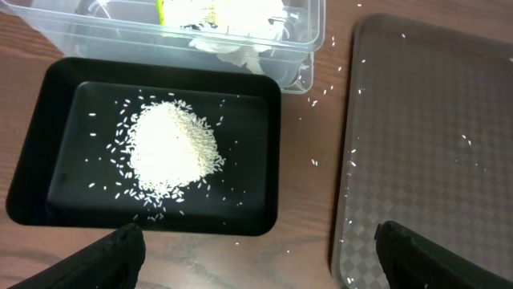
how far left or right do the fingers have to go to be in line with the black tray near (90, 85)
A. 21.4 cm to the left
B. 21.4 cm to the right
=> A. 21.4 cm to the left
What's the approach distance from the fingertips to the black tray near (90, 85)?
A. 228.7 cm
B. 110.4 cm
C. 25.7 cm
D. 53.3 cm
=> C. 25.7 cm
